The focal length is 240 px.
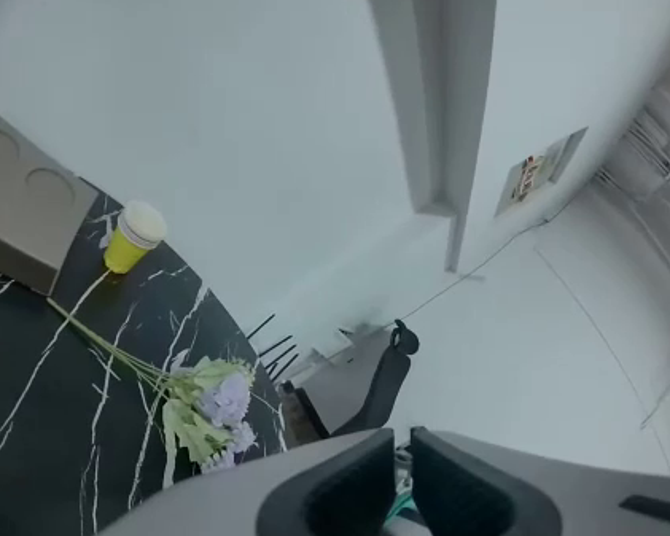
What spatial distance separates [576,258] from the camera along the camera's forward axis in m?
1.220

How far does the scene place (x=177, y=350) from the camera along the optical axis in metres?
0.356

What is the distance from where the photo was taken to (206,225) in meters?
0.606

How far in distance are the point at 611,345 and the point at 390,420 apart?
5.563 ft

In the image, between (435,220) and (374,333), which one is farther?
(374,333)

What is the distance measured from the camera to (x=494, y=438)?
1043 mm

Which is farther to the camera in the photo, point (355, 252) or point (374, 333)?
point (374, 333)

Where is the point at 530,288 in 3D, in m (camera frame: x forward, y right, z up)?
(1.299, 1.328, -0.095)

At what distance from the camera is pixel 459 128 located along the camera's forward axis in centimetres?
60.8

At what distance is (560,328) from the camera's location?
111.6 cm

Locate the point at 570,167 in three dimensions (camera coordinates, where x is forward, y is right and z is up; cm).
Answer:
(93.4, 126.2, 65.5)

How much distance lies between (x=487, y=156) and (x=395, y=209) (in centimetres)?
39.2

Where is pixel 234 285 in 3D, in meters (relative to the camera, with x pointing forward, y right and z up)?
(0.827, -0.342, -0.052)

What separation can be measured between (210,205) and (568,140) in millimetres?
1511

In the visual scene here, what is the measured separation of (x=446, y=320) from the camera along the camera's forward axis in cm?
146.1

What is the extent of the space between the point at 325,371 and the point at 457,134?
5.196 feet

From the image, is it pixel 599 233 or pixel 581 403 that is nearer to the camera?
pixel 581 403

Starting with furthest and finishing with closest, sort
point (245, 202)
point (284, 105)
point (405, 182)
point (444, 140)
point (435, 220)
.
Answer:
point (435, 220), point (405, 182), point (444, 140), point (245, 202), point (284, 105)

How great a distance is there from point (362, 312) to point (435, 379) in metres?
0.674

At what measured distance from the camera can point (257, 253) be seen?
77.6 cm

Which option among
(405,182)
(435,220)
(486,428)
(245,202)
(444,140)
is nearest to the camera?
(245,202)

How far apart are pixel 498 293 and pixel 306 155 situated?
147.8 cm

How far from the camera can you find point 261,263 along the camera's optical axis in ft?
2.679
